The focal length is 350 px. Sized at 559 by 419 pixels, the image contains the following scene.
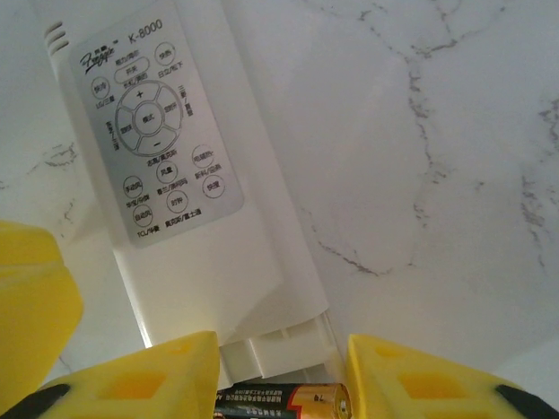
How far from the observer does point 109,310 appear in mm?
121

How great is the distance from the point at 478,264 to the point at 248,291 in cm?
6.3

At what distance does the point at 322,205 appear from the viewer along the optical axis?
0.342ft

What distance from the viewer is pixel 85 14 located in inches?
4.02

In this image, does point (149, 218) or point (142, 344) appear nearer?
point (149, 218)

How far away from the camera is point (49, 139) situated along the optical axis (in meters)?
0.125

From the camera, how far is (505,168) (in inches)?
3.67

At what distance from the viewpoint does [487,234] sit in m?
0.095

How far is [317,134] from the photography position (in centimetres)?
10.4

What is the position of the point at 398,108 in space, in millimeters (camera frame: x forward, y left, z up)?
(99, -34, 28)

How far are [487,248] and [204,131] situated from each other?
0.269 ft

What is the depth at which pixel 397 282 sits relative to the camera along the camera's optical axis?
0.328 feet

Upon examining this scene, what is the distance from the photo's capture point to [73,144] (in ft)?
0.405

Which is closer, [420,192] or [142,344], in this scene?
[420,192]

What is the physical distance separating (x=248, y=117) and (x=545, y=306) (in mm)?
94

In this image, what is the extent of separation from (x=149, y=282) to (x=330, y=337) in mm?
53

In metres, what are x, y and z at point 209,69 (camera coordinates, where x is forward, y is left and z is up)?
(0.093, 0.018, 0.037)

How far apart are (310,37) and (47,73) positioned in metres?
0.094

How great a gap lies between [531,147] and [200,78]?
8.9cm

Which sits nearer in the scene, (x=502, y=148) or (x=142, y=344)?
(x=502, y=148)

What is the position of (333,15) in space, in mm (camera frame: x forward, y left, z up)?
(103, -16, 56)
